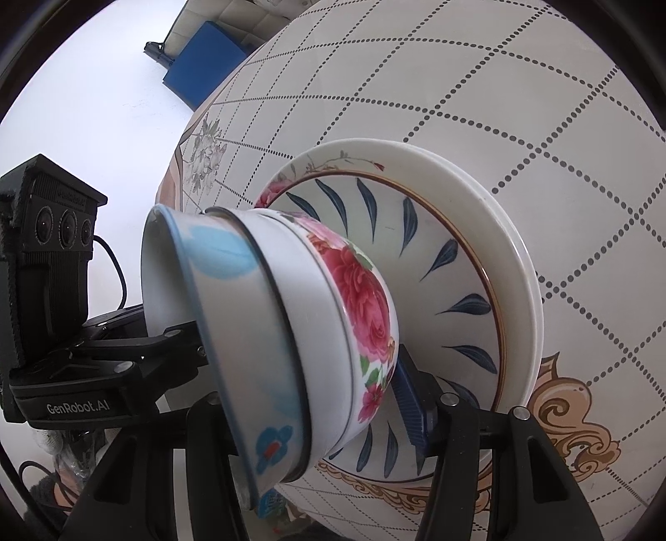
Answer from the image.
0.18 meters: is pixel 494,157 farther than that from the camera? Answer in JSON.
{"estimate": false}
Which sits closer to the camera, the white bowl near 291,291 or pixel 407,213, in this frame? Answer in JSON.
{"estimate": "white bowl near 291,291"}
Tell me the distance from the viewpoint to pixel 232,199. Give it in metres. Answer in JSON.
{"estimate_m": 0.277}
